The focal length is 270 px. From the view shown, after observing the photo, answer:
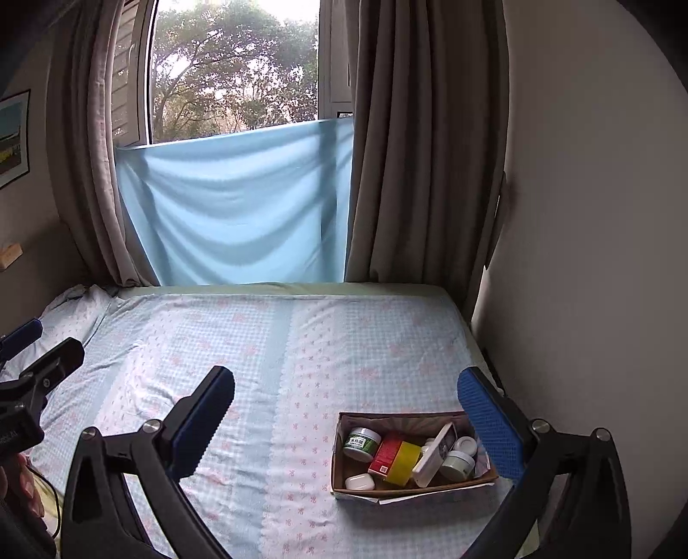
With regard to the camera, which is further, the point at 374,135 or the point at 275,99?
the point at 275,99

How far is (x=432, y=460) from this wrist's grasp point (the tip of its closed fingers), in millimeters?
434

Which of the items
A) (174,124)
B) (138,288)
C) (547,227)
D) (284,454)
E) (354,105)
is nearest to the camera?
(284,454)

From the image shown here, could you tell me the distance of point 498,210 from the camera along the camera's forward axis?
80.3 cm

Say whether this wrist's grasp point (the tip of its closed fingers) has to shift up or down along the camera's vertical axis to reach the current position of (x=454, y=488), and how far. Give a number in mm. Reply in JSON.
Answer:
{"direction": "down", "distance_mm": 315}

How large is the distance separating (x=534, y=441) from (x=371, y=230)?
3.086ft

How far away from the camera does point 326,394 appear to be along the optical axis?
2.104 feet

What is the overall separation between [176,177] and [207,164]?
0.603 feet

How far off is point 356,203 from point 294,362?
0.581 metres

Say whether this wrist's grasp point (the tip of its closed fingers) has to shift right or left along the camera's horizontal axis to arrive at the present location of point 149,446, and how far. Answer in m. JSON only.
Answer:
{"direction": "left", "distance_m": 0.061}

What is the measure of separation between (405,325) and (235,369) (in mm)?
545

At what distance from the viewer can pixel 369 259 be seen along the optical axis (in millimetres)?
1039

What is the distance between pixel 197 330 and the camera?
0.818m

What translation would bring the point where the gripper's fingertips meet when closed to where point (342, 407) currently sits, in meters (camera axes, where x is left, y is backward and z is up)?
(0.005, -0.482, -0.246)

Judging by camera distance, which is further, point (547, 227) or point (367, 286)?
point (367, 286)

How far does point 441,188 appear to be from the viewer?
0.860m

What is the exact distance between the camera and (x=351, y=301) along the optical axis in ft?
3.072

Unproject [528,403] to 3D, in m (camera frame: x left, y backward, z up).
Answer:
(-0.595, -0.642, -0.357)

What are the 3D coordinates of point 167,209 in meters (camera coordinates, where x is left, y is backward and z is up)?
(0.880, -1.046, 0.417)

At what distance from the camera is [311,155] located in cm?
96.4

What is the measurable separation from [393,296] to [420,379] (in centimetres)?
35.1

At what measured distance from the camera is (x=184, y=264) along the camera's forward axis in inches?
48.24

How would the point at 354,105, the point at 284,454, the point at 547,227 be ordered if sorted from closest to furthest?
the point at 284,454, the point at 547,227, the point at 354,105

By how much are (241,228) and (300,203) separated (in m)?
0.306

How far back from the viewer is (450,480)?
0.425 metres

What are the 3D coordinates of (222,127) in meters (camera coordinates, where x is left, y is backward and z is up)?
(0.531, -0.891, 0.726)

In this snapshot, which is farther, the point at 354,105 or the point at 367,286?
the point at 367,286
